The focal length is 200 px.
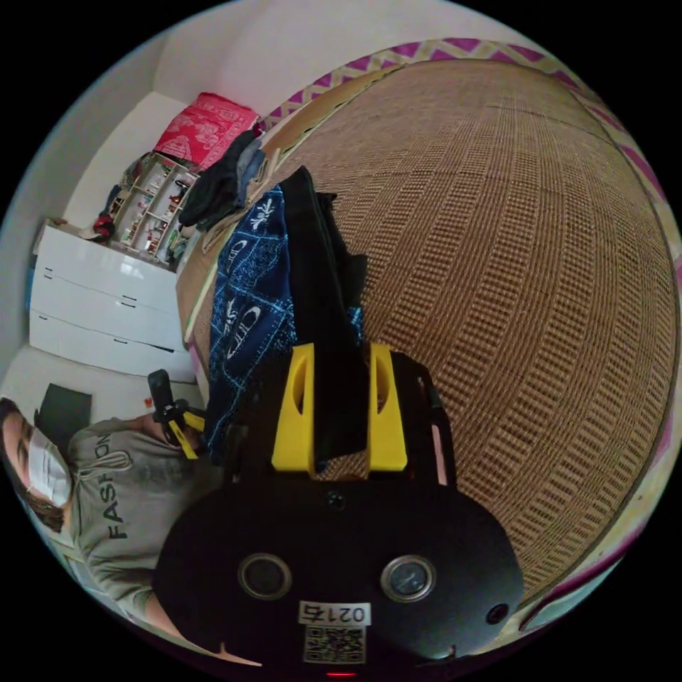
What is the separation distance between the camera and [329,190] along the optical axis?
0.852ft
